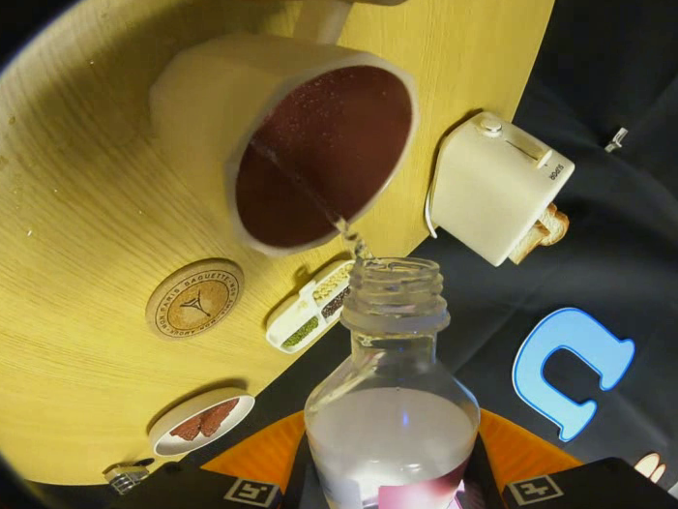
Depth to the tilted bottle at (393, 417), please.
around 3.2 in
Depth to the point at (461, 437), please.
around 3.1 in
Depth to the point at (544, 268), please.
around 24.3 in
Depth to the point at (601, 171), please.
around 26.2 in
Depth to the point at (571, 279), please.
around 23.4 in
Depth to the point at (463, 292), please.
around 24.9 in
